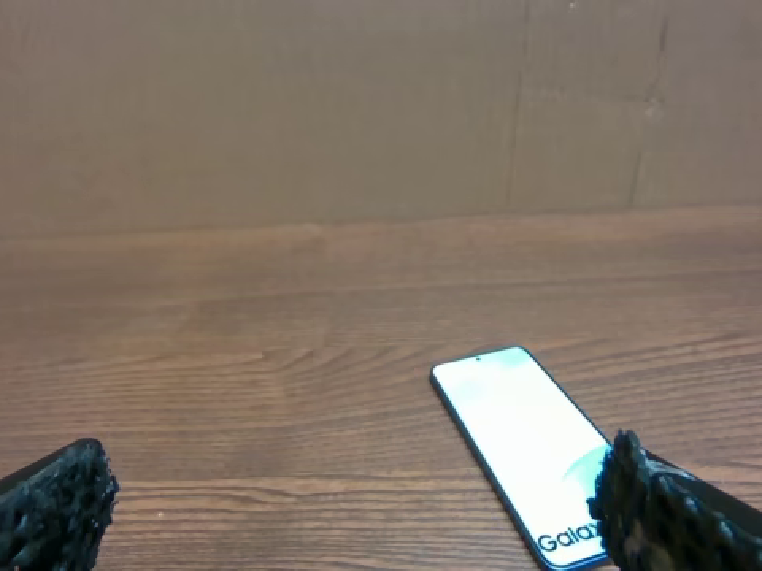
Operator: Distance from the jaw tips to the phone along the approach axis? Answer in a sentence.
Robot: The remaining forward travel before the fingers are even with the phone is 6.2 inches.
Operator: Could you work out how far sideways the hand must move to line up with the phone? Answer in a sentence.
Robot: Laterally, the phone lies away from the gripper tips by 4.0 inches to the right.
